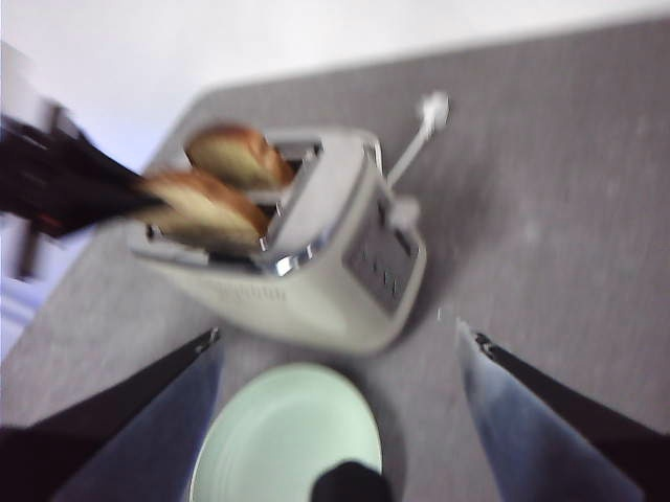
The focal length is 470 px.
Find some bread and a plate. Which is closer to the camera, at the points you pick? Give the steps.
Bread: pixel (205, 213), depth ≈ 37.2 cm
Plate: pixel (298, 420), depth ≈ 45.6 cm
Depths: 37.2 < 45.6
Closer: bread
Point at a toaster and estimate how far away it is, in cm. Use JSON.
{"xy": [331, 279], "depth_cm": 36.0}
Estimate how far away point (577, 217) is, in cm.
46.2
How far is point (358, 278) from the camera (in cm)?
38.1
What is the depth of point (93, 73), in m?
1.14
